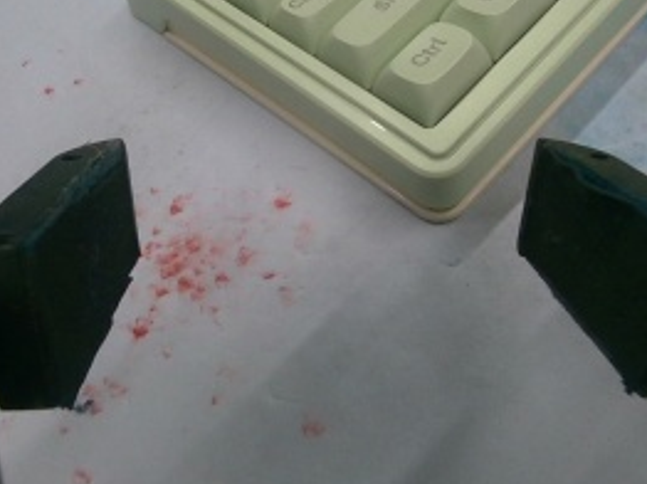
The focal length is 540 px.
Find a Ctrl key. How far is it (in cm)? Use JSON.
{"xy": [440, 65], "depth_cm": 11.7}
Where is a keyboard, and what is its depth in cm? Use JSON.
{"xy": [411, 28], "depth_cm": 12.7}
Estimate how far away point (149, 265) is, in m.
0.15
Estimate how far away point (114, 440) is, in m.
0.13
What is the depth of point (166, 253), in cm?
14.9
